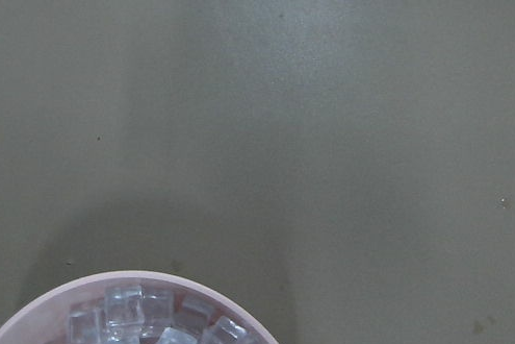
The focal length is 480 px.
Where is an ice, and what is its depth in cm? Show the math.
Pixel: (156, 299)
Endpoints: (144, 312), (173, 312)
Apparent size = 173 - 144 = 29 px
True size ≈ 1.8 cm
Depth = focal length × true size / apparent size = 480 × 1.8 / 29 = 29.8 cm
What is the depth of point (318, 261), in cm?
34.3
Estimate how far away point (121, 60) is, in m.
0.39
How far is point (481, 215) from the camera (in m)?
0.34
